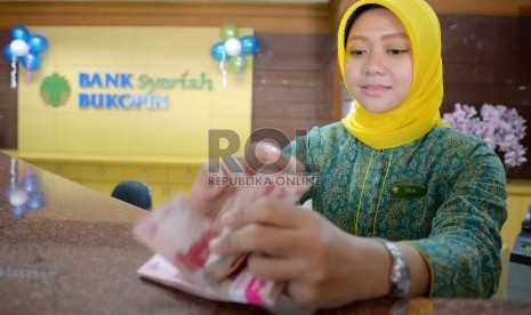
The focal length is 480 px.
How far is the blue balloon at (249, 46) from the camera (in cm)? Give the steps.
Edges: (249, 35), (249, 54)
Real size ≈ 25.4 cm
Apparent size = 54 - 35 = 19 px
Depth = focal length × real size / apparent size = 480 × 25.4 / 19 = 641.7 cm
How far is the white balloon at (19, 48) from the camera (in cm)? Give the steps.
Edges: (9, 47), (29, 47)
Real size ≈ 26.8 cm
Apparent size = 29 - 9 = 20 px
Depth = focal length × real size / apparent size = 480 × 26.8 / 20 = 643.2 cm
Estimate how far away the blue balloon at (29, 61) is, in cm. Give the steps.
Edges: (20, 61), (40, 61)
Real size ≈ 27.1 cm
Apparent size = 40 - 20 = 20 px
Depth = focal length × real size / apparent size = 480 × 27.1 / 20 = 650.4 cm
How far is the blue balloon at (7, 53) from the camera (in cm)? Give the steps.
Edges: (6, 44), (10, 61)
Real size ≈ 23.7 cm
Apparent size = √((10 - 6)² + (61 - 44)²) = 17 px
Depth = focal length × real size / apparent size = 480 × 23.7 / 17 = 669.2 cm
